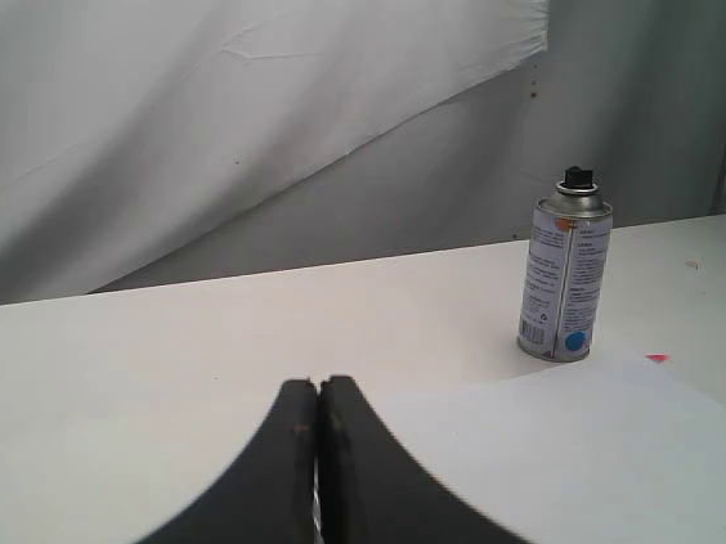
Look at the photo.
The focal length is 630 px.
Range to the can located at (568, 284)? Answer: 50.9cm.
